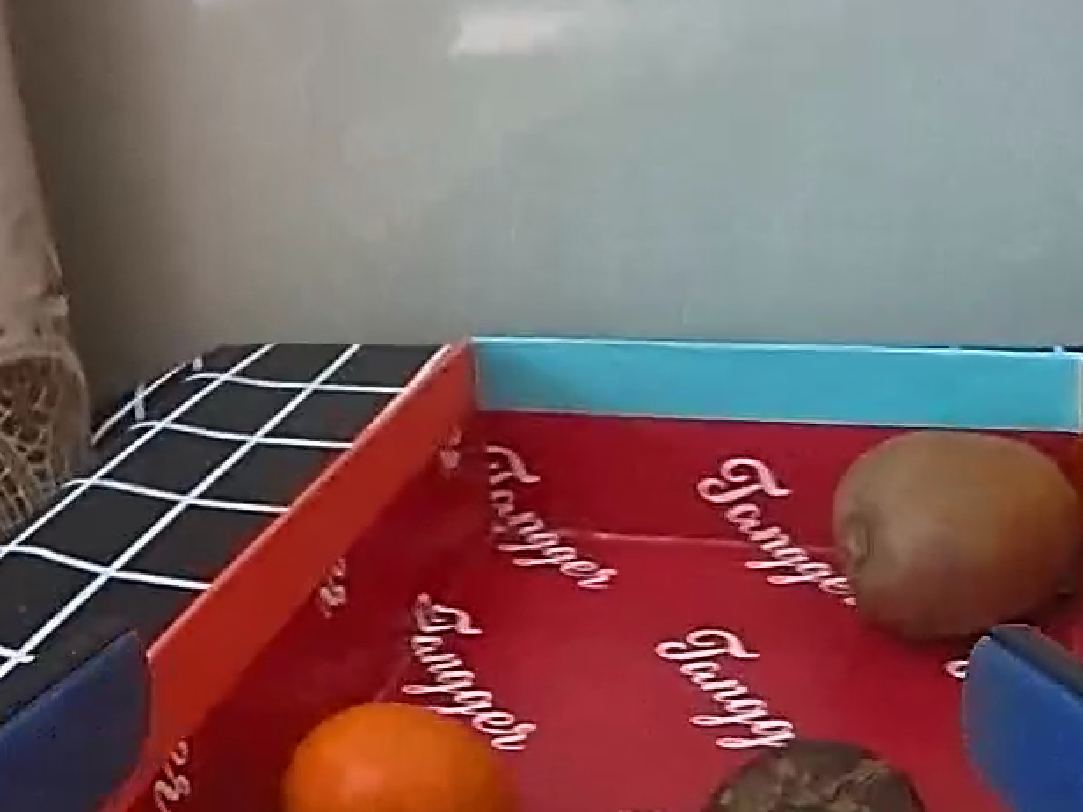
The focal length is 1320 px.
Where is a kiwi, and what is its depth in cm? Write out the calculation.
Location: (959, 531)
Edge pixels: (959, 431), (959, 640)
Span in the image = 640 − 431 = 209 px
Actual span ≈ 4.9 cm
Depth = focal length × actual span ÷ span in the image = 1320 × 4.9 ÷ 209 = 30.9 cm
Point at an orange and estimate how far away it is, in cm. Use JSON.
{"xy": [391, 800], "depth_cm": 21.2}
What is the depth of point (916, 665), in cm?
29.1
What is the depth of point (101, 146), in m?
0.602
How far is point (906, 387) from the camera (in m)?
0.327
